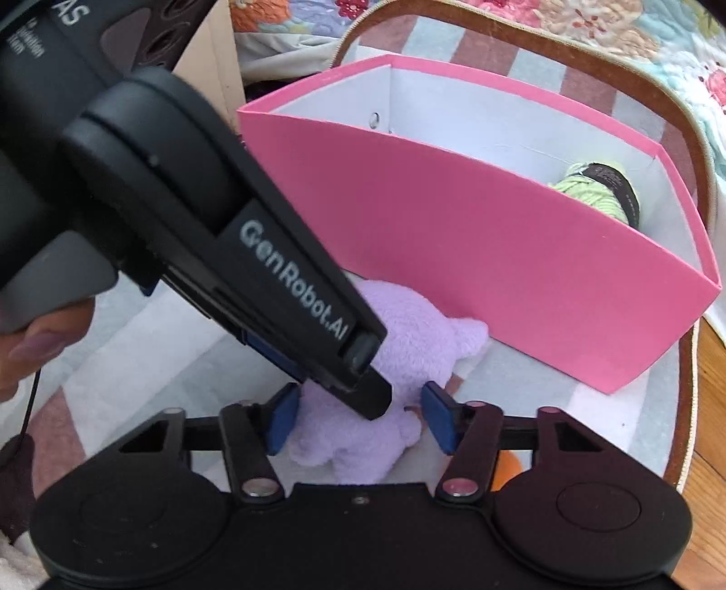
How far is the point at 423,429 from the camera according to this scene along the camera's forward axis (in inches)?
6.70

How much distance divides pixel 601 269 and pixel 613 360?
67 mm

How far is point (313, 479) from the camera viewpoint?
15.6cm

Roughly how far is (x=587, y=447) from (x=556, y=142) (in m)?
0.300

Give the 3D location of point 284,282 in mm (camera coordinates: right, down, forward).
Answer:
(-14, -6, 60)

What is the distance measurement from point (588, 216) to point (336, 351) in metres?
0.116

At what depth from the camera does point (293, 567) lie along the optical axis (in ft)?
0.127

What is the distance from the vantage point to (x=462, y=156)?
128 mm

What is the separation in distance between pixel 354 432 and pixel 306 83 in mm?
242

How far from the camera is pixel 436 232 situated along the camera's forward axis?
0.554 feet

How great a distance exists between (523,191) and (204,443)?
149mm

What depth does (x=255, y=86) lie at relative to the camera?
0.461 m

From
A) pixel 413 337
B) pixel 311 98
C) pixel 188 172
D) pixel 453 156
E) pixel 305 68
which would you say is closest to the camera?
pixel 188 172

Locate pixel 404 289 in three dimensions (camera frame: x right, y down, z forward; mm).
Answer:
(24, -13, 175)

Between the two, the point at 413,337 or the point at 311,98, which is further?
the point at 311,98

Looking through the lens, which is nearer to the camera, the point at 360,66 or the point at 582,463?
the point at 582,463

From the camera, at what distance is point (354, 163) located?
16.3cm

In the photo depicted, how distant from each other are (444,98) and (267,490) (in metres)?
0.355

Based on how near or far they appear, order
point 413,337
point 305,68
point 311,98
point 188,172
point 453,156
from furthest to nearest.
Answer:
point 305,68 → point 311,98 → point 413,337 → point 453,156 → point 188,172

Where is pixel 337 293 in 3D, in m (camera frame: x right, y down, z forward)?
(-0.005, -0.004, 0.070)

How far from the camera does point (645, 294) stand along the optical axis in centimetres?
11.5

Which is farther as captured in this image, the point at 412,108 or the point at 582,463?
the point at 412,108

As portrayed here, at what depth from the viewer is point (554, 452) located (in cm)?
6.4
